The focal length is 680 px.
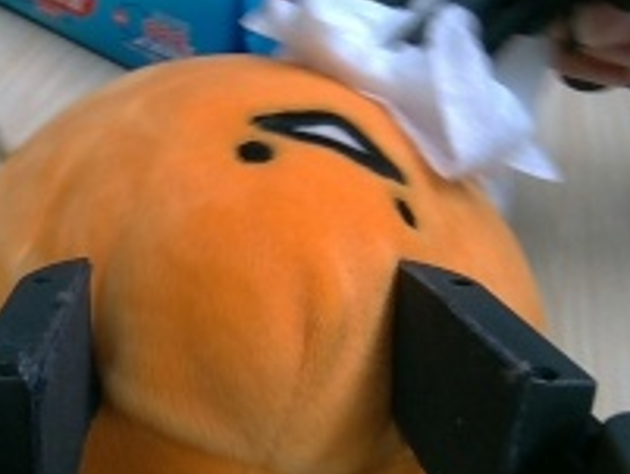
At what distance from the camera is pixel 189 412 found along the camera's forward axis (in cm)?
8.8

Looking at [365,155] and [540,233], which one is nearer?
[365,155]

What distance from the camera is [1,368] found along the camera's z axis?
6.5cm

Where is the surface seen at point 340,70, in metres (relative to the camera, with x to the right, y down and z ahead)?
(0.004, -0.032, 0.138)

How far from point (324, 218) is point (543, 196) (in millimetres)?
264

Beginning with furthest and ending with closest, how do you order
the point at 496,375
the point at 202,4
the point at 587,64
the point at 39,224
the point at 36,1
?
1. the point at 36,1
2. the point at 202,4
3. the point at 587,64
4. the point at 39,224
5. the point at 496,375

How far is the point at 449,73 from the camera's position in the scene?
0.137m

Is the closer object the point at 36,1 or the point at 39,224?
the point at 39,224

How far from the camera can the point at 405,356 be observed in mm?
96

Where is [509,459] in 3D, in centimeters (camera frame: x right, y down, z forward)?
(2.0, 2.3, 7.5)

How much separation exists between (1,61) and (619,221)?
291 mm

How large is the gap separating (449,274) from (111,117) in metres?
0.066

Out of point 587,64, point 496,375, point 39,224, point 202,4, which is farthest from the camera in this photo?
point 202,4

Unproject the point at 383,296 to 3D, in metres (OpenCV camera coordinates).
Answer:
(0.009, 0.008, 0.099)

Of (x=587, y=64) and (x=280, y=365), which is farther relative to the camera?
(x=587, y=64)

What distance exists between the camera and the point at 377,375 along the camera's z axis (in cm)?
9.7

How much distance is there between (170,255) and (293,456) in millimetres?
31

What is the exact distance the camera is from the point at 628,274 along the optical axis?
12.32 inches

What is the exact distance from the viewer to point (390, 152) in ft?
0.399

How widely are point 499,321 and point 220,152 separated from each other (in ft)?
0.151

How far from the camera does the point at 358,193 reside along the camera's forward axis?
10.5 cm

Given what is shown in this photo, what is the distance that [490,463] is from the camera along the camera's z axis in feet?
0.254

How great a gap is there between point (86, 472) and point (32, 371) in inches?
1.36
